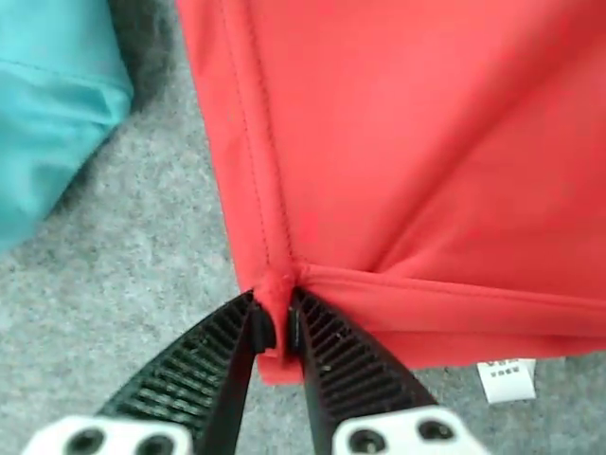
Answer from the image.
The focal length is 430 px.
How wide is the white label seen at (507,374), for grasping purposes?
For the white label seen at (507,374), the width is 15 mm.

